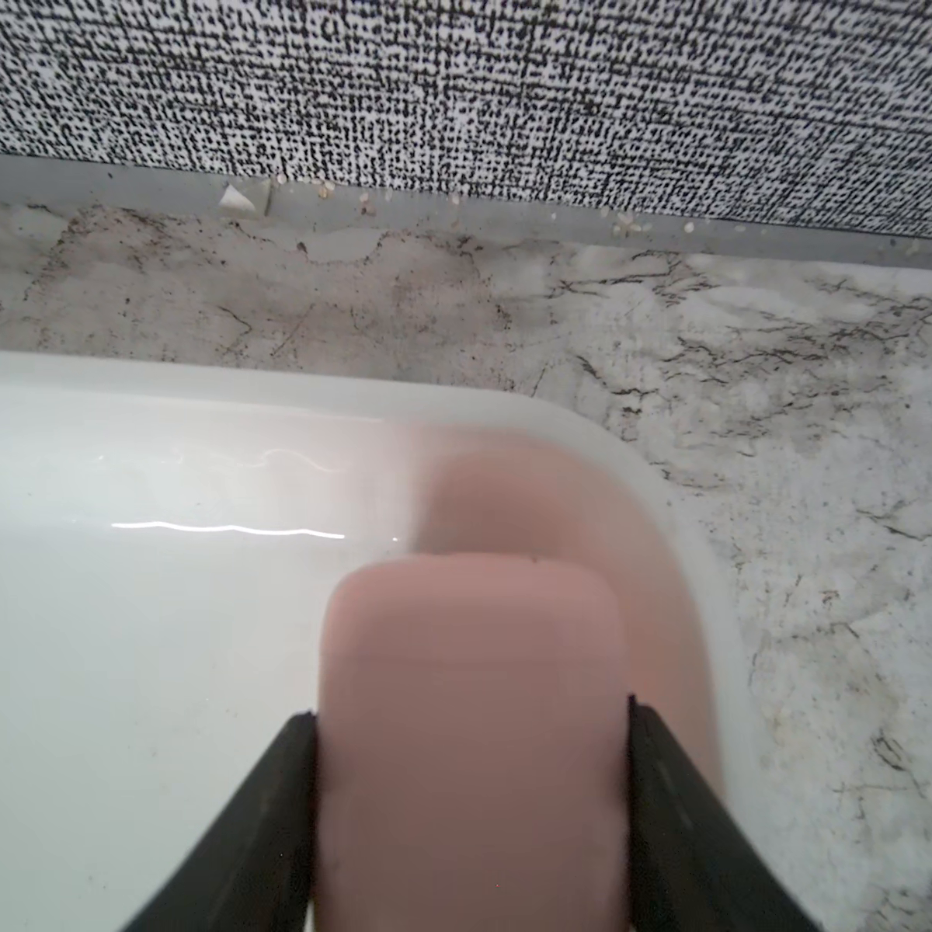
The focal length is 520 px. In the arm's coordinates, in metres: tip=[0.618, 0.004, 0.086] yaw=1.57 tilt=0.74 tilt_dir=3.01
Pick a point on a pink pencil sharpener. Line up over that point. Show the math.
Pink pencil sharpener: pixel (471, 630)
Where the gripper would land: (466, 750)
Gap right in the image: about -0.002 m
Gap up in the image: about 0.020 m
Image right, in the arm's axes = (cos(yaw), sin(yaw)) = (cos(1.57), sin(1.57)) = (0.001, 1.000)
Image up, in the arm's axes = (-sin(yaw), cos(yaw)) = (-1.000, 0.001)
Move = gap right * image right + gap up * image up = -0.002 * (0.001, 1.000) + 0.020 * (-1.000, 0.001) = (-0.020, -0.002) m
Target = tip + move = (0.618, 0.004) + (-0.020, -0.002) = (0.598, 0.002) m
Distance to move = sqrt((-0.020)^2 + (-0.002)^2) = 0.02010 m
Already lined up (within 0.02 m)? 0.02010 >= 0.02, so no
